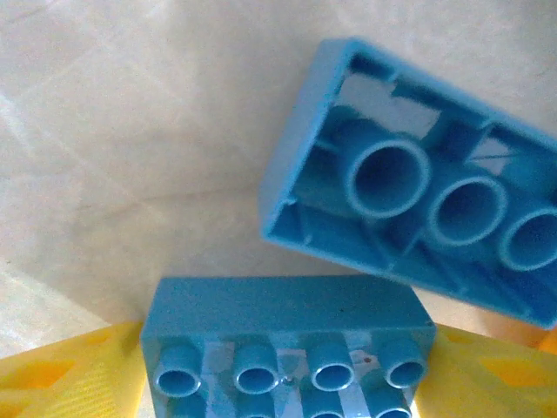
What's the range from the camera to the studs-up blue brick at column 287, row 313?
76 mm
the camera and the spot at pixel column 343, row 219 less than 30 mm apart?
no
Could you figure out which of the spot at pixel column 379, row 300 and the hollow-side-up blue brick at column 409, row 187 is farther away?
the spot at pixel column 379, row 300
